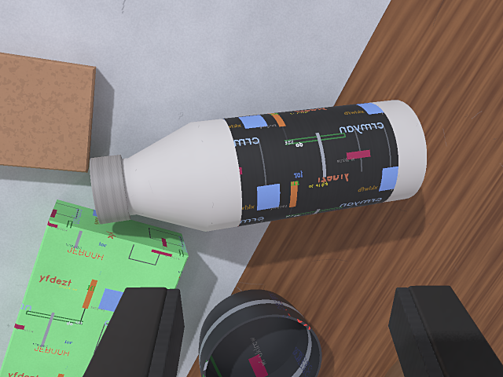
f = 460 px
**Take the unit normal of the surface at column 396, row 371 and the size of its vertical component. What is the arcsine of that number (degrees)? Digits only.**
10

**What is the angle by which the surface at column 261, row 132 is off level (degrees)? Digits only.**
55

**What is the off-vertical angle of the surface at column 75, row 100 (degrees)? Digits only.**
90

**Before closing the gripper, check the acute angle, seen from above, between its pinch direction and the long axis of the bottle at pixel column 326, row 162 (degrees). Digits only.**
3

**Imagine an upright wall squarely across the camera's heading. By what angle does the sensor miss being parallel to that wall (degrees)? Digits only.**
67

